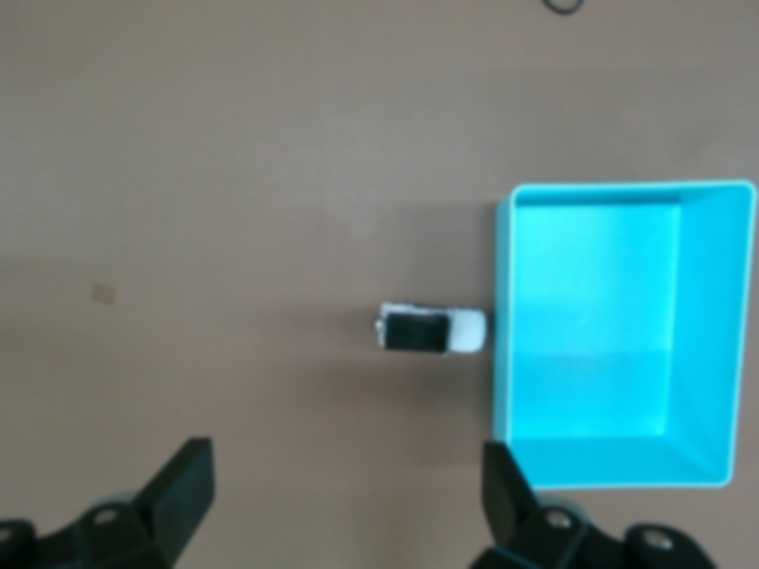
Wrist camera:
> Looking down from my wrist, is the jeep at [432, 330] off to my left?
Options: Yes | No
No
